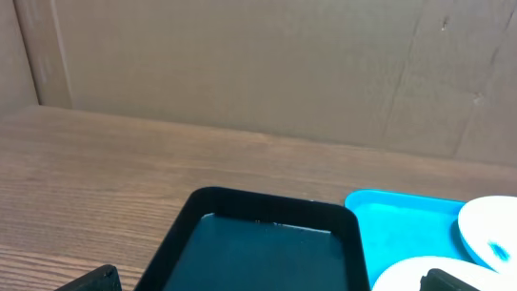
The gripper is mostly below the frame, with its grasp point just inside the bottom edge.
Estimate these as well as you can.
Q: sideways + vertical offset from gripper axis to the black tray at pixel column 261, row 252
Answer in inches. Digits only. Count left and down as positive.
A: (0.4, 6.0)
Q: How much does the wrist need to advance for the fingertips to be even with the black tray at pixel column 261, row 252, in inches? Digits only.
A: 7.5
